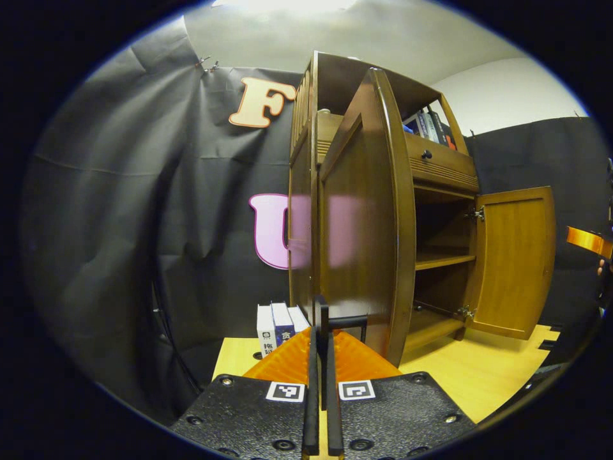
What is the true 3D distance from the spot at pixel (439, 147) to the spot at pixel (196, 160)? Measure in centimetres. 73.7
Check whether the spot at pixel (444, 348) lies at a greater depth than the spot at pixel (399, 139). yes
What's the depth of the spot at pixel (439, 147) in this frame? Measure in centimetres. 43.4
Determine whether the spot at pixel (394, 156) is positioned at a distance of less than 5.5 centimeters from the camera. no
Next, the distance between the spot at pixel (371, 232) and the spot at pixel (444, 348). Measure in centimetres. 67.3
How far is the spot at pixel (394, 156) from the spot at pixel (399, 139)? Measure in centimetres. 1.9
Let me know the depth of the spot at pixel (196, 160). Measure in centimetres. 56.2
